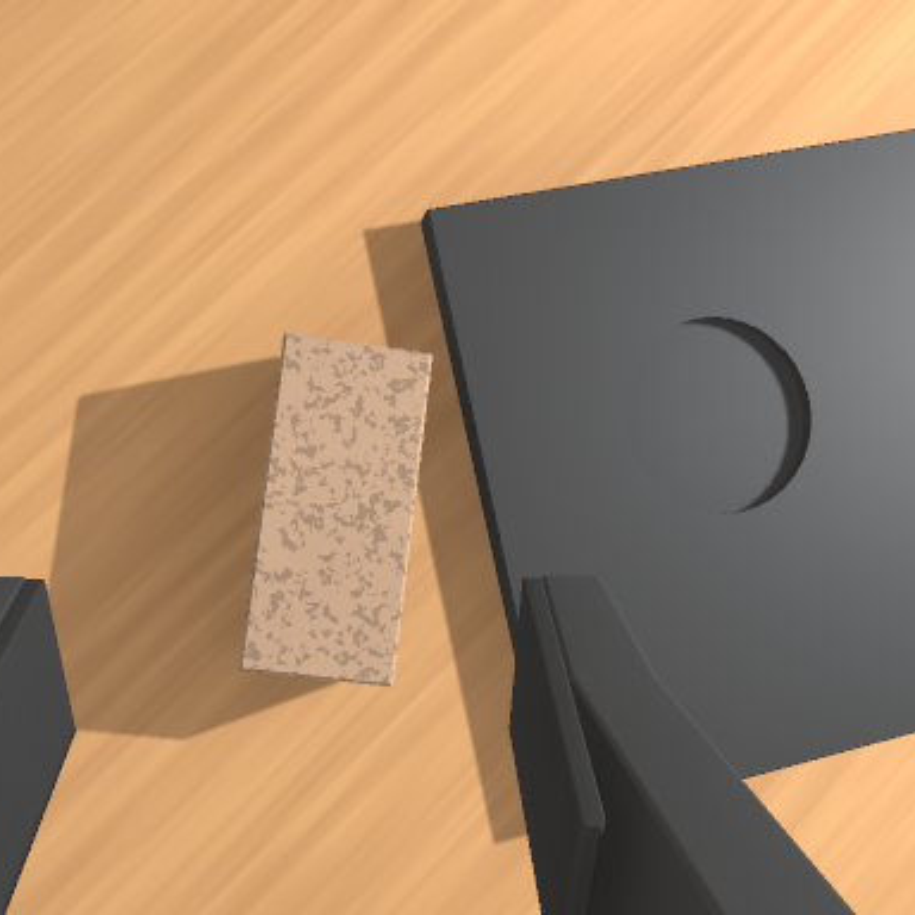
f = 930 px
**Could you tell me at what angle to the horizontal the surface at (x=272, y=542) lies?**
1°

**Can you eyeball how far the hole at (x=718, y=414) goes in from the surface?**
0.003 metres

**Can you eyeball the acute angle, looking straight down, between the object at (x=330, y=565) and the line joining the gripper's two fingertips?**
83°

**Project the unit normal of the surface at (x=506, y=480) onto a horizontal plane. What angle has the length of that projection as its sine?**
0°

